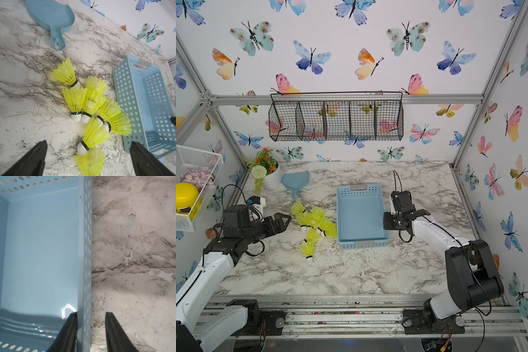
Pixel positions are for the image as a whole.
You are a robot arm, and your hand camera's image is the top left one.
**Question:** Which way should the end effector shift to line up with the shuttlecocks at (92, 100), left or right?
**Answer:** Right, no doubt.

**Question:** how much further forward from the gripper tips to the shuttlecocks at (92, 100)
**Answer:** About 15.5 cm, forward only.

